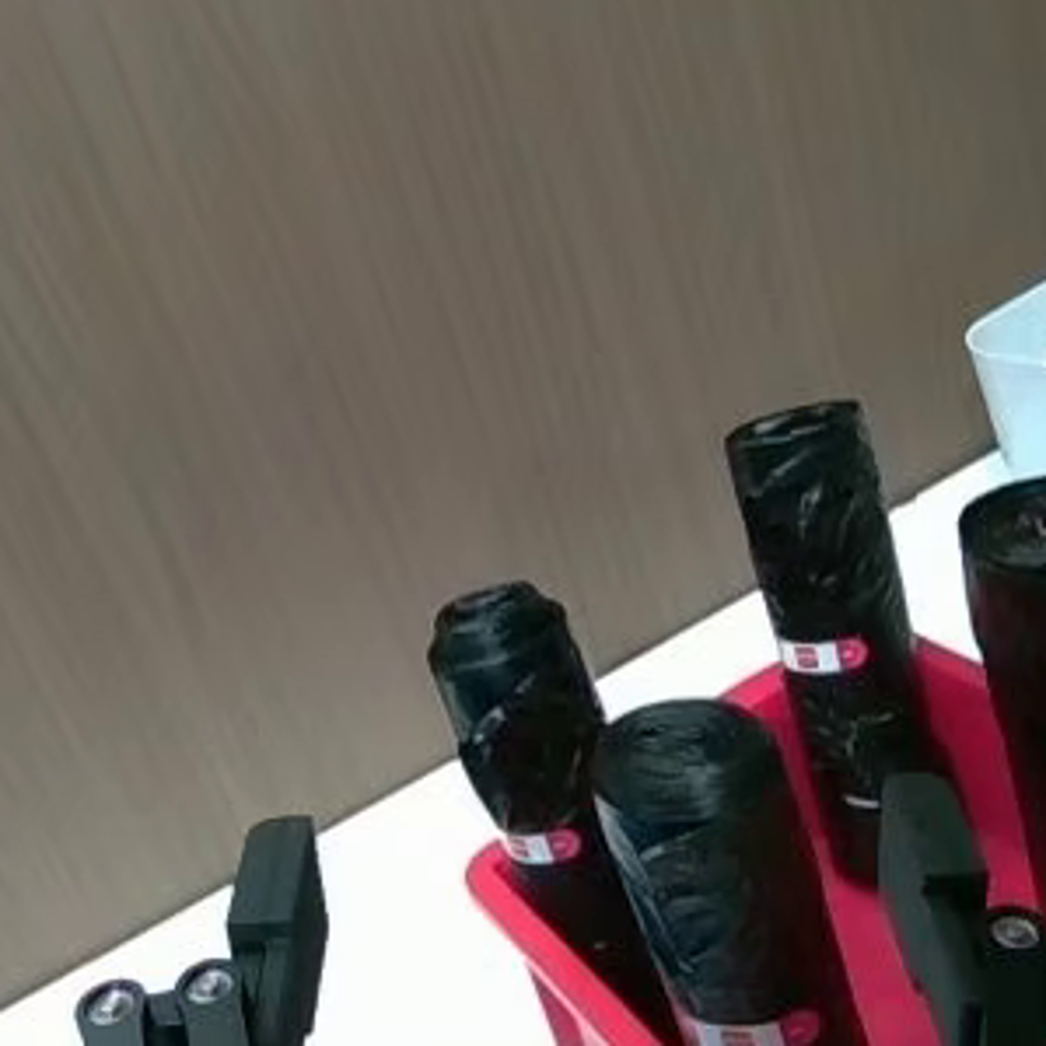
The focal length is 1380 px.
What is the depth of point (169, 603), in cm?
55.5
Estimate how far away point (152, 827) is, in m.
0.57
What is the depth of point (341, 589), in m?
0.59
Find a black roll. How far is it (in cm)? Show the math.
Pixel: (690, 778)
Edge pixels: (654, 958), (824, 905)
Size in pixels = √((824 − 654)² + (958 − 905)²) = 178 px
Physical size ≈ 4.0 cm
Distance = focal length × physical size ÷ size in pixels = 1380 × 4.0 ÷ 178 = 31.0 cm
